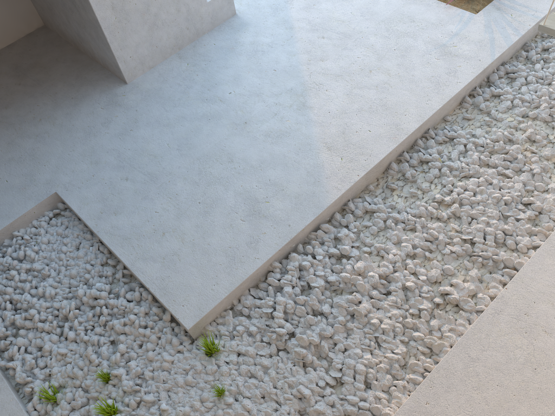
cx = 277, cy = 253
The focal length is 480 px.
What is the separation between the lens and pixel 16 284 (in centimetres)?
236

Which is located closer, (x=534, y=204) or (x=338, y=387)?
(x=338, y=387)

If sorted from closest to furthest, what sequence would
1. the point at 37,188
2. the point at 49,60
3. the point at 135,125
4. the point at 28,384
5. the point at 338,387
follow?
the point at 338,387
the point at 28,384
the point at 37,188
the point at 135,125
the point at 49,60

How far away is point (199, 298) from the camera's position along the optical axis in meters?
2.12

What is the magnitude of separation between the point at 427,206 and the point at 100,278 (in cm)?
166

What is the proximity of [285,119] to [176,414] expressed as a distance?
5.41 ft

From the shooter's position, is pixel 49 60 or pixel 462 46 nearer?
pixel 462 46

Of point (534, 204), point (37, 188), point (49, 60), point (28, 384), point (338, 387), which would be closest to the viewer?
point (338, 387)

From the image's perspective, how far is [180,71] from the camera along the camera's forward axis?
10.0 feet

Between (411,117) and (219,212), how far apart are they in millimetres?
1150

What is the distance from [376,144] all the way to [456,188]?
463 millimetres

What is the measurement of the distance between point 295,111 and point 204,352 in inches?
57.1

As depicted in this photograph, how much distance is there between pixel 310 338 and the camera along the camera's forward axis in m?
2.00

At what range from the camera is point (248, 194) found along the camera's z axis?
7.92 feet

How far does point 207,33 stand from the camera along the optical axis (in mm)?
3244

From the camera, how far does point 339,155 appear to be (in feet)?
8.14

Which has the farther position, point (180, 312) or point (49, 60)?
point (49, 60)

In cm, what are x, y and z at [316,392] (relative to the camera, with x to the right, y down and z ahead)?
(15, 56, 191)

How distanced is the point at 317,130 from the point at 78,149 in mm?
1373

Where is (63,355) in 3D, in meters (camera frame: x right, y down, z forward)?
(-0.96, 0.46, 2.14)

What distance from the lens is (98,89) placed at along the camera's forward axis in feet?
10.0

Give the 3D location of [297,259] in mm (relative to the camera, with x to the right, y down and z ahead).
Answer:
(94, 28, 2223)

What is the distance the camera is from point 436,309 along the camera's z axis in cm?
207
